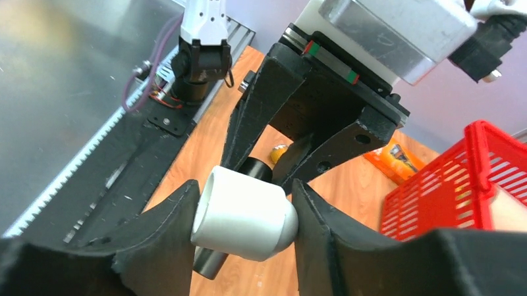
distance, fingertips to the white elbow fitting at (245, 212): 0.037m
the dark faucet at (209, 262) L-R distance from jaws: 0.013m to the left
